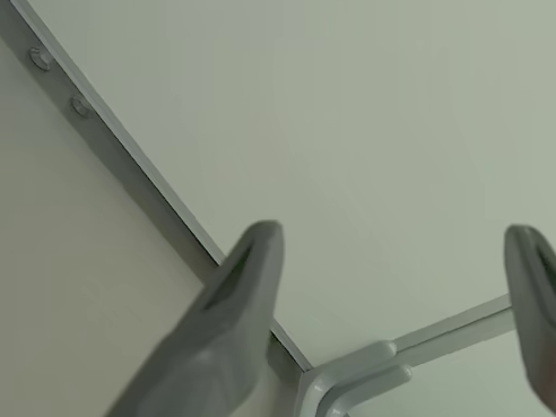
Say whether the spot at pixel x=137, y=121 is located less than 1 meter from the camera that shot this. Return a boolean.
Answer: true
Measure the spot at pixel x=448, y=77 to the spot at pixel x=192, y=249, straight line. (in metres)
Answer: 0.528 meters
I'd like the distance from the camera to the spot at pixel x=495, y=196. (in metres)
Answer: 0.795 meters
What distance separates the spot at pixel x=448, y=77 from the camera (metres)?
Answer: 0.726 meters
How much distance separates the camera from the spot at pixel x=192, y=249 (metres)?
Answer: 1.002 meters
